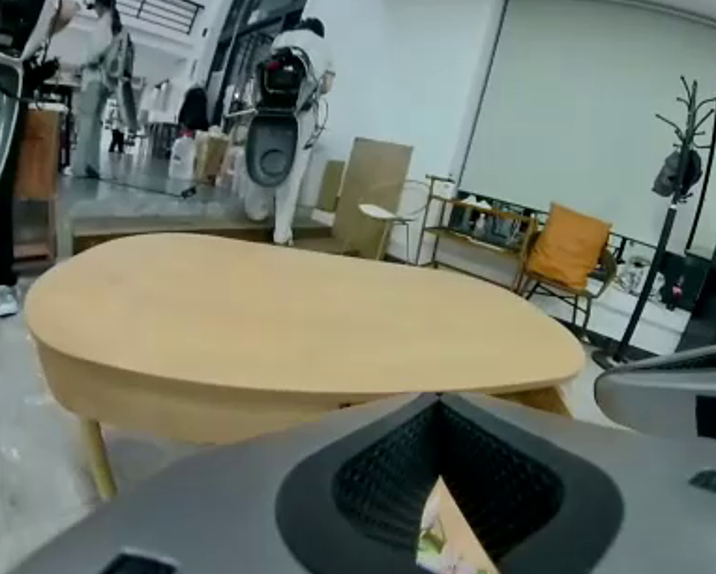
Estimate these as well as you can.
[request] Looking at this photo, is the table located at (x=291, y=321) or point (x=315, y=239) farther from where the picture was taken?
[reply] Point (x=315, y=239)
[request] Looking at this photo, is point (x=278, y=394) or point (x=480, y=182) farther from where the picture was taken?
[reply] Point (x=480, y=182)
[request] Looking at this photo, is point (x=529, y=139) or point (x=559, y=231) farther from where the picture was taken?
[reply] Point (x=529, y=139)
[request] Looking at this photo, is point (x=452, y=128) or point (x=604, y=392) farther from where the picture was taken?
[reply] Point (x=452, y=128)
[request] What's the length of the vector from the table located at (x=291, y=321) to point (x=278, y=394)? Give it in meters.
[reply] About 0.14m
[request] Estimate the distance that separates point (x=604, y=392) and point (x=559, y=231). Give it in meters.
[reply] About 1.66m
